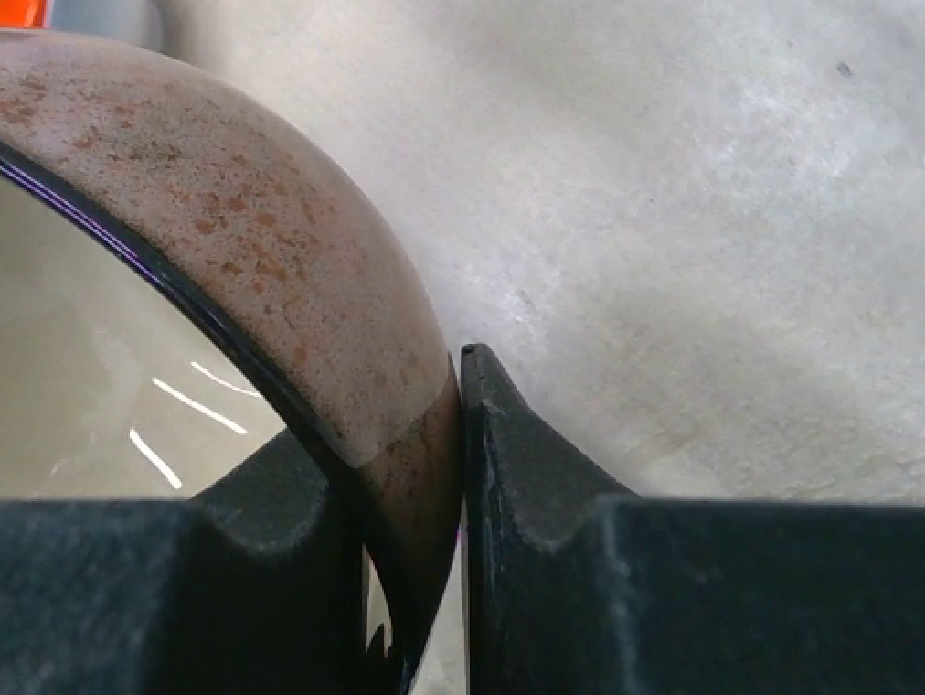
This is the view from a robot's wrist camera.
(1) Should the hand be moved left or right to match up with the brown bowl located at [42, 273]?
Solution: Left.
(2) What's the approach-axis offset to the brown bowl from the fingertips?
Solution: 1.6 cm.
